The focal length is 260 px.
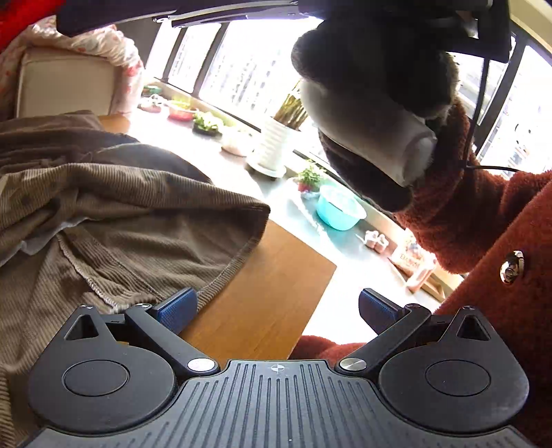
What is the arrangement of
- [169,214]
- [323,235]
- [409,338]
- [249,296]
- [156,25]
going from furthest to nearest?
[323,235] > [156,25] > [169,214] > [249,296] > [409,338]

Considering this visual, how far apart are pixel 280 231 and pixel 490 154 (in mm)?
2192

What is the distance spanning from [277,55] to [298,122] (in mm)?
967

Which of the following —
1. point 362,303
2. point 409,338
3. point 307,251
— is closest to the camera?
point 409,338

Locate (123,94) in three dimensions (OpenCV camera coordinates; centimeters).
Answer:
(-33.7, -29.4, 43.7)

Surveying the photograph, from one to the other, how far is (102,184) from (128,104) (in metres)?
0.386

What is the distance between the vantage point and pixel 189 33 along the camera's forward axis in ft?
7.760

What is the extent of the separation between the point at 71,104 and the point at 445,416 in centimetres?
63.2

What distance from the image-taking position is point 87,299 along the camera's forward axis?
0.495 ft

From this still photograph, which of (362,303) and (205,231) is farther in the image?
(205,231)

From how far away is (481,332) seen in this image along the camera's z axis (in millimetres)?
65

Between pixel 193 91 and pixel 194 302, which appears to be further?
pixel 193 91

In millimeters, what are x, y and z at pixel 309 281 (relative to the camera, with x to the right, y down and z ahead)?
(38, 62, 296)

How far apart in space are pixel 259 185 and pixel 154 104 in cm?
151.6

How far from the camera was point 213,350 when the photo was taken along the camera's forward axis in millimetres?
177

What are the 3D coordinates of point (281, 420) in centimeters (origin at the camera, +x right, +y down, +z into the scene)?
(0.1, 3.7, 4.0)

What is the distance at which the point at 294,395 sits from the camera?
47mm

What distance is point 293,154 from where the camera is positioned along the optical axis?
208.3 centimetres

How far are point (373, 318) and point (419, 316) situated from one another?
0.039m

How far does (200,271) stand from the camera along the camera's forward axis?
229 mm

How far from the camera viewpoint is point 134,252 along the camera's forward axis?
8.11 inches

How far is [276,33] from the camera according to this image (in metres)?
1.990

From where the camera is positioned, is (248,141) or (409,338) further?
(248,141)
